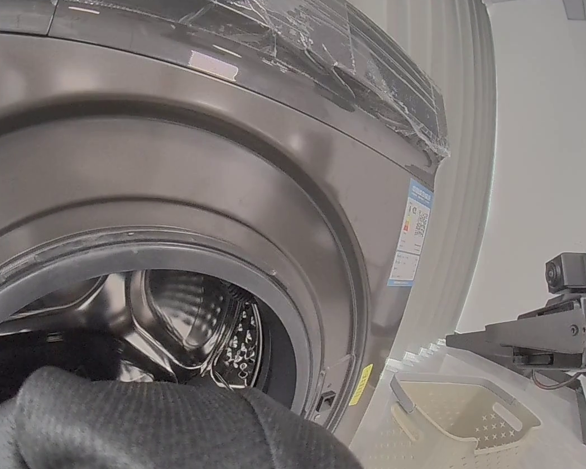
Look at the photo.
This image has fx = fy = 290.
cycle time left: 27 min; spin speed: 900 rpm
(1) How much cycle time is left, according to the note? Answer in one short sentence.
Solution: There are 27 minutes left in the cycle.
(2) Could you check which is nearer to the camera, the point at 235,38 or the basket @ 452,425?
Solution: The point at 235,38.
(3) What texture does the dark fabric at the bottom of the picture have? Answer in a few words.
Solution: Fine ribbed texture
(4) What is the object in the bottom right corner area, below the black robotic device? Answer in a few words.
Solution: A laundry basket with holes
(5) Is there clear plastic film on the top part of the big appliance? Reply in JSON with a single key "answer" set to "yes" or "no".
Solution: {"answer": "yes"}
